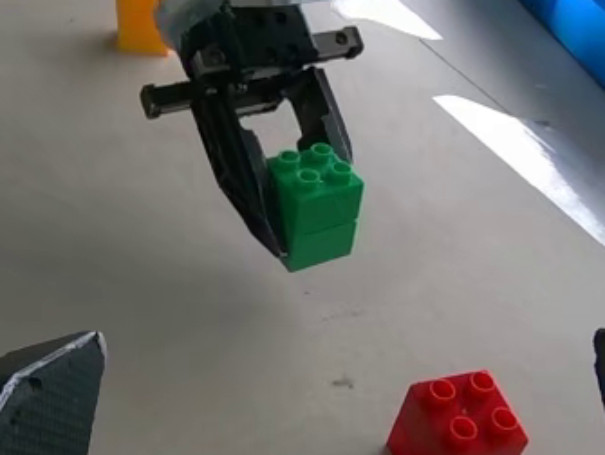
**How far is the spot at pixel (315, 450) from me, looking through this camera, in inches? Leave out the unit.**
9.6

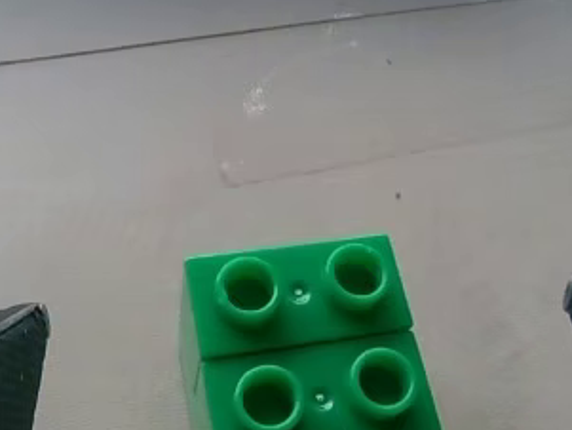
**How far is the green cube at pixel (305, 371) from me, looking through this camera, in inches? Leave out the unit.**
4.0

